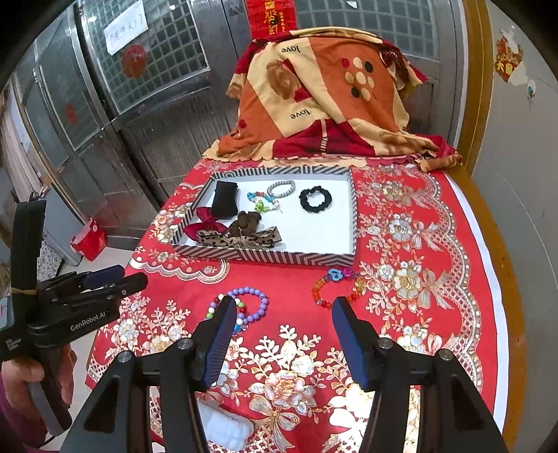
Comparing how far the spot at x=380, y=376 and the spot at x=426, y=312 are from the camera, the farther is the spot at x=426, y=312.
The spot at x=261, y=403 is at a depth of 22.1 cm.
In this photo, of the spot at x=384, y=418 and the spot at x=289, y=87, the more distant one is the spot at x=289, y=87.
